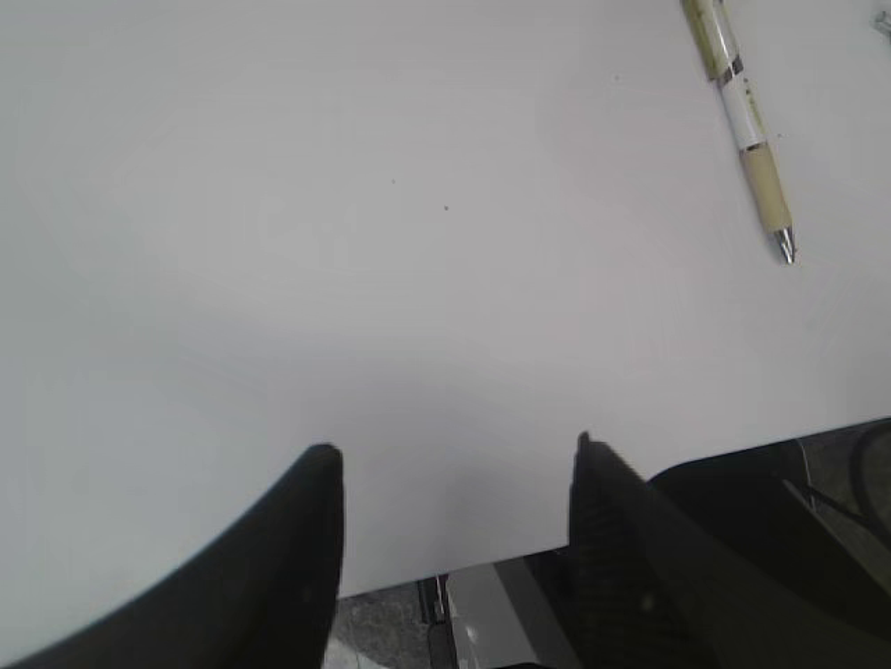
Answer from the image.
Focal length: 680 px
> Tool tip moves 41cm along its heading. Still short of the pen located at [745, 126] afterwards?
No
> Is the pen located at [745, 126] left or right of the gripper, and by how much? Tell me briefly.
Probably 12.9cm right.
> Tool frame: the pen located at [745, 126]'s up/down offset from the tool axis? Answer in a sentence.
Jog 3.9cm up.
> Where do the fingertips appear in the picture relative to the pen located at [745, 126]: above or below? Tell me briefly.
In the picture, the fingertips are below the pen located at [745, 126].
